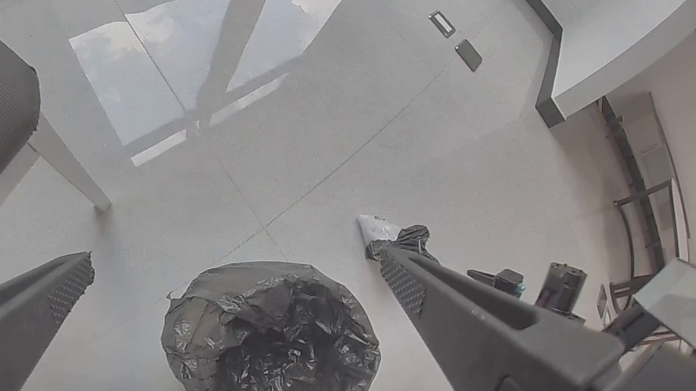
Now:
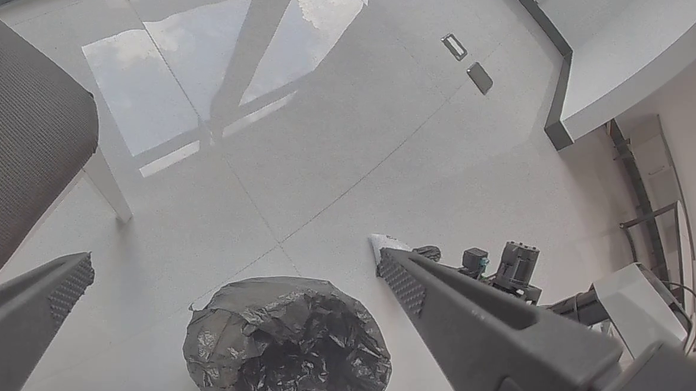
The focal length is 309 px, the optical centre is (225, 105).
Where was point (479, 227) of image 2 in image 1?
[470, 206]
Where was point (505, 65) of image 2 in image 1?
[494, 42]
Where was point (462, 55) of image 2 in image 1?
[450, 32]
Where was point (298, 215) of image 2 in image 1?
[283, 198]
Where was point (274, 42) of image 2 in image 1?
[256, 22]
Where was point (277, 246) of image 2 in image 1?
[262, 230]
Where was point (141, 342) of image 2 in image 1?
[125, 333]
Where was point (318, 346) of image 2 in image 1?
[305, 332]
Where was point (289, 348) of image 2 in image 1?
[273, 336]
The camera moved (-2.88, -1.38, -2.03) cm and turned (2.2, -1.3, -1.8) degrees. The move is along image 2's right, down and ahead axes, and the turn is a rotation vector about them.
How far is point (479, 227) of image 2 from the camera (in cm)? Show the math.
Match in image 1: (470, 206)
Lens distortion: too large to triangulate
Estimated depth ≈ 71.5 cm
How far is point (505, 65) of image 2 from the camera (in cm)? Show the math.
Match in image 1: (494, 42)
Lens distortion: too large to triangulate
Estimated depth ≈ 116.3 cm
